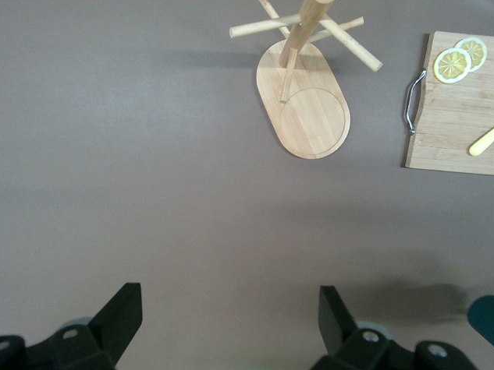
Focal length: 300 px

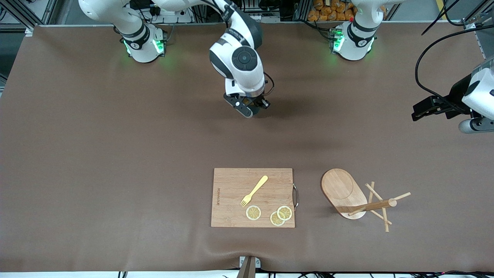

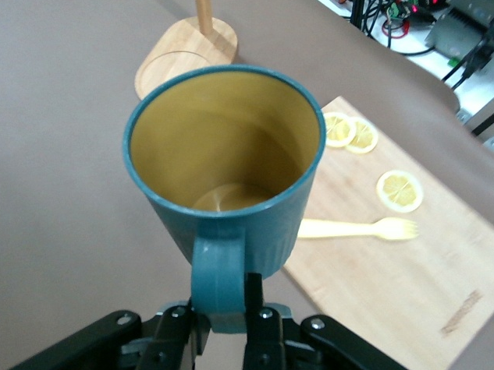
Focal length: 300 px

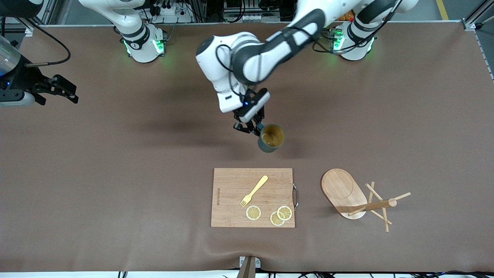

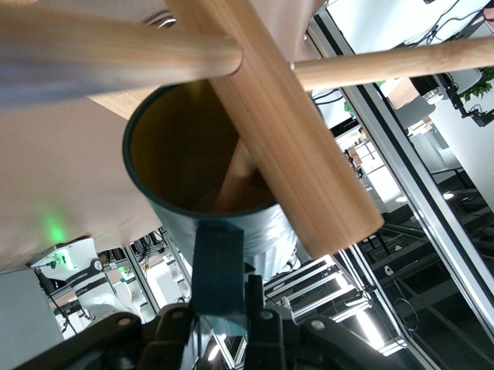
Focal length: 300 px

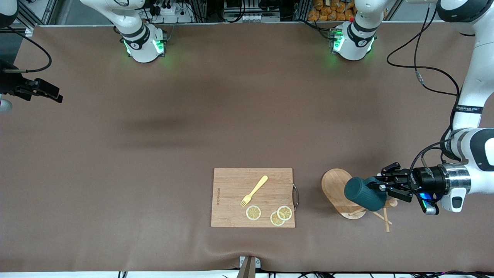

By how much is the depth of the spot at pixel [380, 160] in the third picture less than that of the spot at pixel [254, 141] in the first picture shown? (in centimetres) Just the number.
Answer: 14.7
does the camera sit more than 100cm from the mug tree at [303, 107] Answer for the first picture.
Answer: no
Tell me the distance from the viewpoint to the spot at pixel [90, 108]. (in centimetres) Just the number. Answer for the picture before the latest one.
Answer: 45.7
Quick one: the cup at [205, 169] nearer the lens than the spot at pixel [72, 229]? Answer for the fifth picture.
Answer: yes
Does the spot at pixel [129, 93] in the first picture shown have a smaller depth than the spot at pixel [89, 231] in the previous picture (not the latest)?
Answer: yes
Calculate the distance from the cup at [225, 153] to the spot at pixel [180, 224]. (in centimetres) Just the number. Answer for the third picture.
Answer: 8.1
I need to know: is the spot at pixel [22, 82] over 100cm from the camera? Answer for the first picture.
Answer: no
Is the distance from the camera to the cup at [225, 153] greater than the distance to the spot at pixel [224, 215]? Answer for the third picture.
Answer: yes
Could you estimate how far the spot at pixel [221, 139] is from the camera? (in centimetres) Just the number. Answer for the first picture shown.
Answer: 57.0
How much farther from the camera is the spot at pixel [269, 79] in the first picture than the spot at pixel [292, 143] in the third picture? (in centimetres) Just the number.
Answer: 39.0
